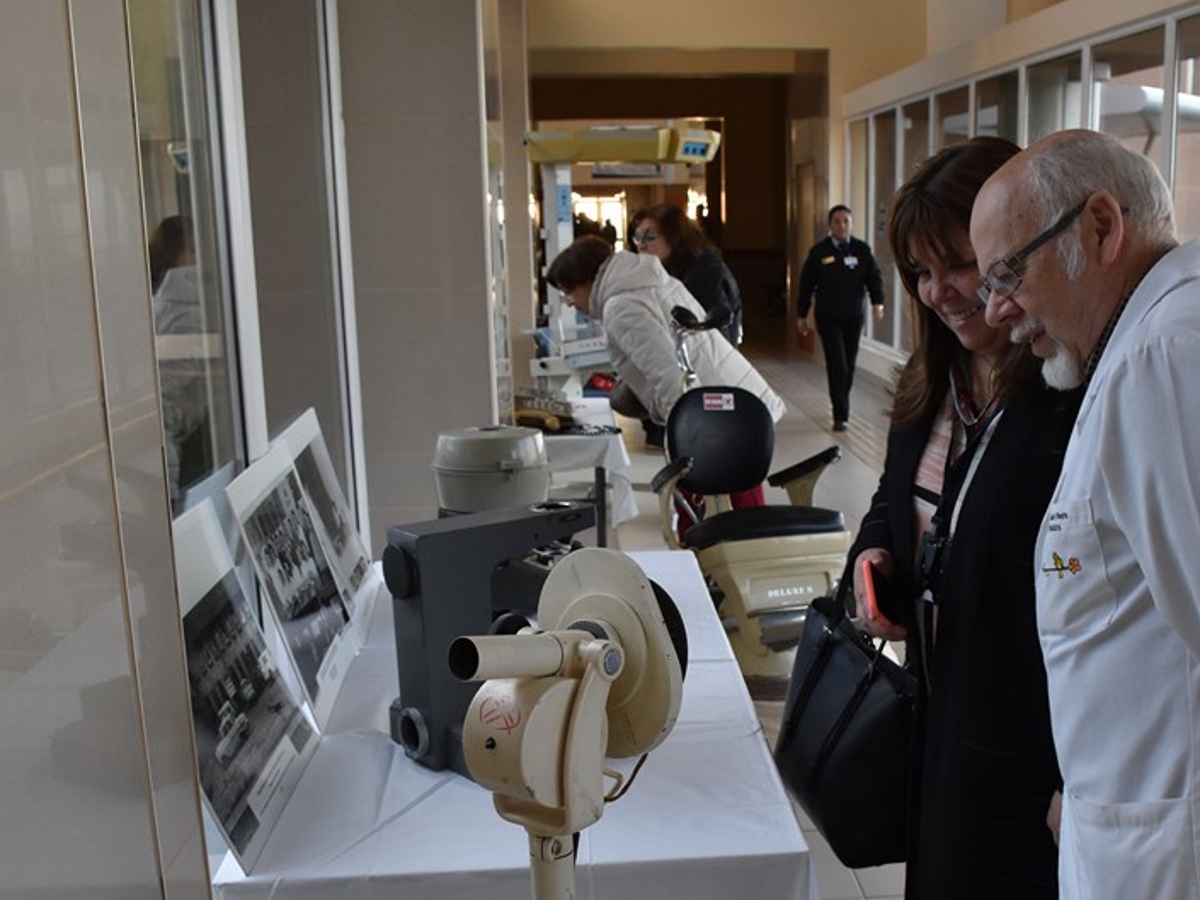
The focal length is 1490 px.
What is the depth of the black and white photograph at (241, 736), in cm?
184.6
